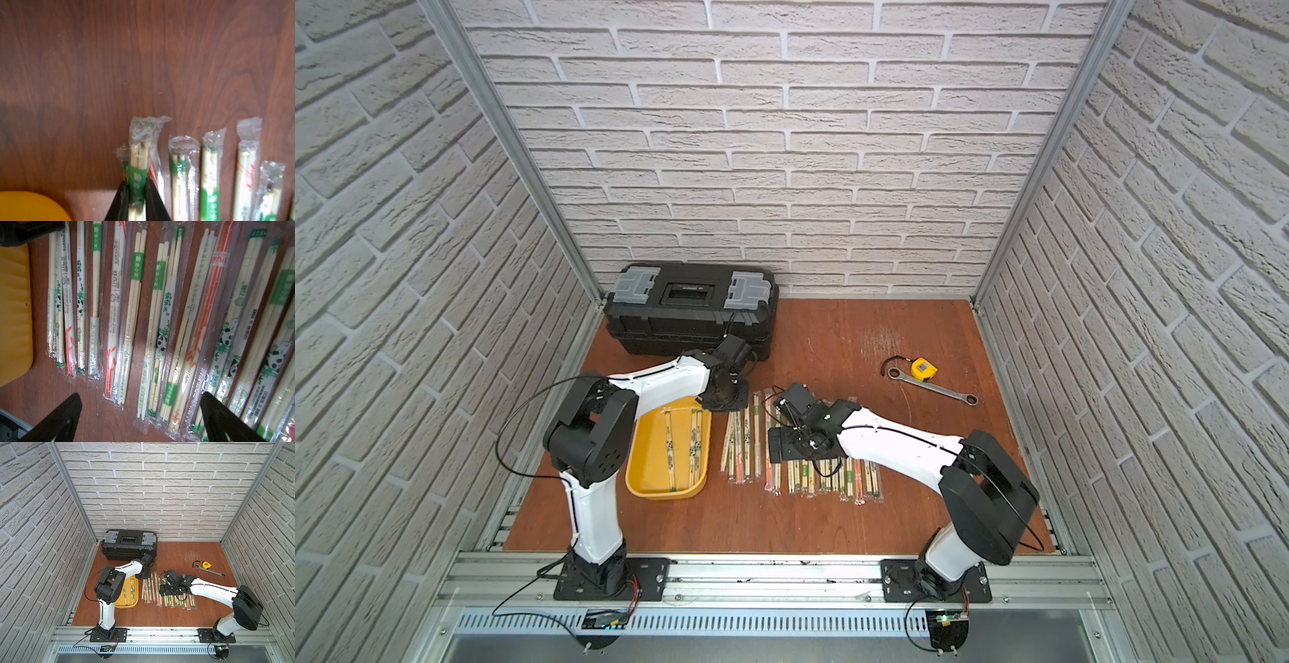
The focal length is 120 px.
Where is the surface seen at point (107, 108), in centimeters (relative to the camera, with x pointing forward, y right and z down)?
(8.6, -2.9, -0.1)

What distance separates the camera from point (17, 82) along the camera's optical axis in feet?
0.254

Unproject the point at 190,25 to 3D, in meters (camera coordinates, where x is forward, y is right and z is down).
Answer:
(0.083, 0.028, -0.052)

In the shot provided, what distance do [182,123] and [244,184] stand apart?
0.236ft

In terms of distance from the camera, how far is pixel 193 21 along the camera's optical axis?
8.3 centimetres

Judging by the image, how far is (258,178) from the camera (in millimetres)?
107

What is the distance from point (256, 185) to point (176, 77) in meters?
0.107

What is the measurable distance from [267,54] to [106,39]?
0.357 ft

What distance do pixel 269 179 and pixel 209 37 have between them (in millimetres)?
116

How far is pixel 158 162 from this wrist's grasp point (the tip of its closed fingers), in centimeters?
2.1

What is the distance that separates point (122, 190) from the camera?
0.076 meters

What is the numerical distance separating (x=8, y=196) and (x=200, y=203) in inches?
6.01

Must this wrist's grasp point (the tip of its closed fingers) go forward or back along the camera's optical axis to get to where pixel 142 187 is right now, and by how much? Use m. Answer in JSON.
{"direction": "back", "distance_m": 0.017}

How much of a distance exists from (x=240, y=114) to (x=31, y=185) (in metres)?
0.167

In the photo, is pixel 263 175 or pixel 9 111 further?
pixel 263 175

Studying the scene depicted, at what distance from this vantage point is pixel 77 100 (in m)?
0.083

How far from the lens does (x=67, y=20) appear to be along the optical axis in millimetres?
75

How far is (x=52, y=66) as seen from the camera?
0.078m

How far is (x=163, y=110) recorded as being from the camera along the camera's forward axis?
90 millimetres

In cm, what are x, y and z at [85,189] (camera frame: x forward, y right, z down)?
(9.4, -4.9, 5.8)

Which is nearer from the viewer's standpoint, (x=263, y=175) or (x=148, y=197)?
(x=148, y=197)

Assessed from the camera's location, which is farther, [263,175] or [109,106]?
[263,175]

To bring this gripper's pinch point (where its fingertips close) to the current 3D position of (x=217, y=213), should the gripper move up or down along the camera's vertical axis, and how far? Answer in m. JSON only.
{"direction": "down", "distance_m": 0.028}

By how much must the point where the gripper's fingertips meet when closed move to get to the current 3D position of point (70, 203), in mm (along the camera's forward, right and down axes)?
(0, -55, 19)

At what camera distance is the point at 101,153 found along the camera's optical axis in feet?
0.297
